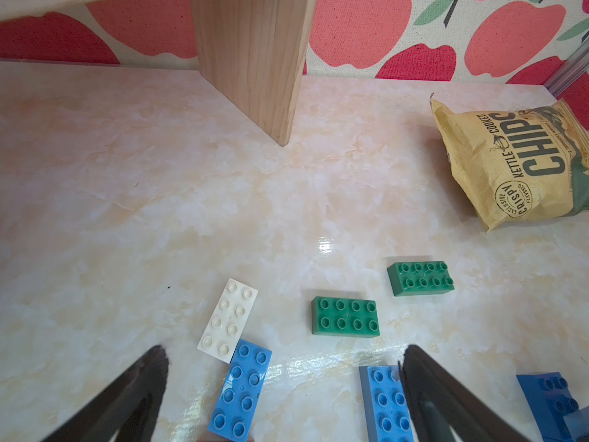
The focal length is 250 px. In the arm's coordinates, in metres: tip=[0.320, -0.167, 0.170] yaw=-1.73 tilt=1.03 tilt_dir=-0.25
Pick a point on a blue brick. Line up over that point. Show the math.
Blue brick: at (230, 422)
Spot straight below the gripper: (263, 369)
Error right in the picture ≈ -0.024 m
Error up in the picture ≈ -0.033 m
Picture right, in the arm's axes = (cos(yaw), sin(yaw)) = (cos(-1.73), sin(-1.73)) = (-0.159, -0.987)
Picture up, in the arm's axes = (-sin(yaw), cos(yaw)) = (0.987, -0.159)
Move = error right × picture right + error up × picture up = -0.024 × (-0.159, -0.987) + (-0.033) × (0.987, -0.159) = (-0.029, 0.029) m
Goal = tip + move = (0.320, -0.167) + (-0.029, 0.029) = (0.291, -0.138) m
Length of the move = √((-0.029)² + 0.029²) = 0.041 m
Lined up before the move (within 0.02 m)? 0.041 ≥ 0.02, so no
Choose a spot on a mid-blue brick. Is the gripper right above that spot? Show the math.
Mid-blue brick: at (545, 387)
Spot straight below the gripper: (263, 369)
Error right in the picture ≈ 0.267 m
Error up in the picture ≈ -0.015 m
Picture right, in the arm's axes = (cos(yaw), sin(yaw)) = (cos(-1.73), sin(-1.73)) = (-0.159, -0.987)
Picture up, in the arm's axes = (-sin(yaw), cos(yaw)) = (0.987, -0.159)
Move = error right × picture right + error up × picture up = 0.267 × (-0.159, -0.987) + (-0.015) × (0.987, -0.159) = (-0.057, -0.261) m
Goal = tip + move = (0.320, -0.167) + (-0.057, -0.261) = (0.263, -0.428) m
Length of the move = √((-0.057)² + (-0.261)²) = 0.267 m
Lined up (within 0.02 m)? 0.267 ≥ 0.02, so no
